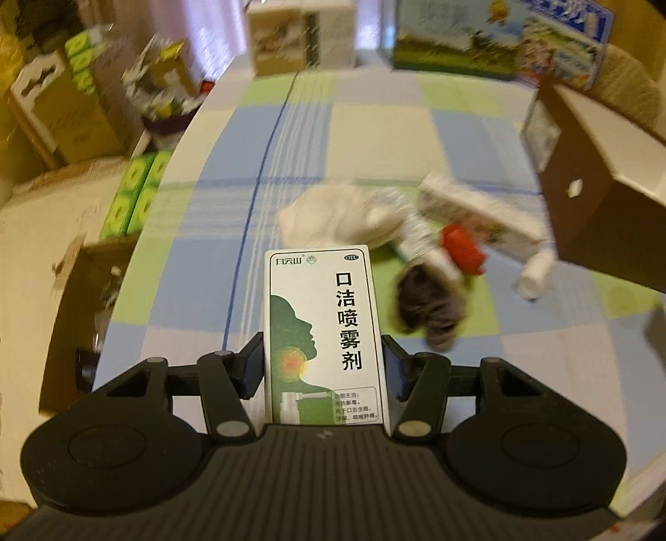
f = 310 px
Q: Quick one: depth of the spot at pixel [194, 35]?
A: 108.0 centimetres or so.
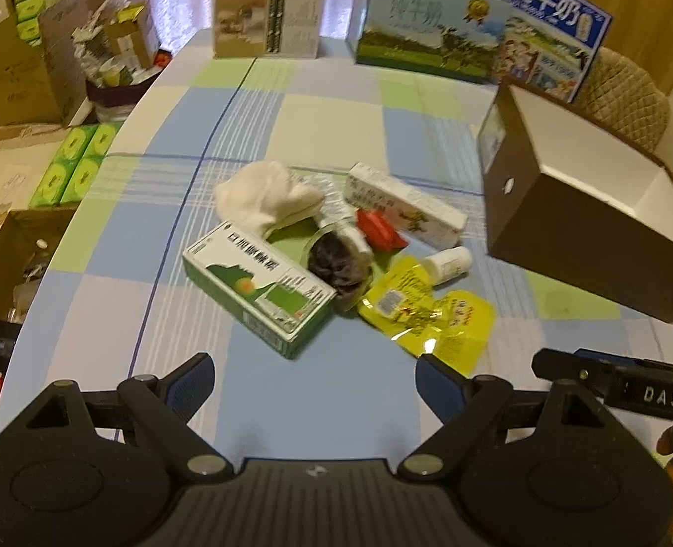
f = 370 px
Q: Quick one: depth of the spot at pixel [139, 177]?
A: 35.4 centimetres or so.
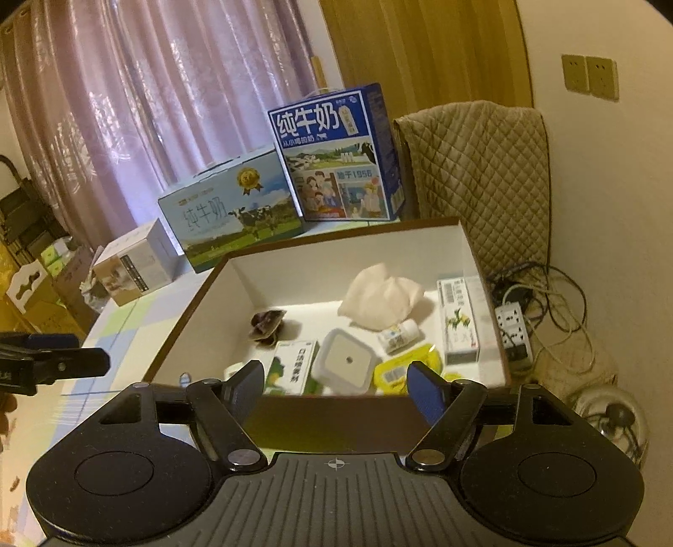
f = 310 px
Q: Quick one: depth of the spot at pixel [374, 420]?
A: 22.7 centimetres or so.
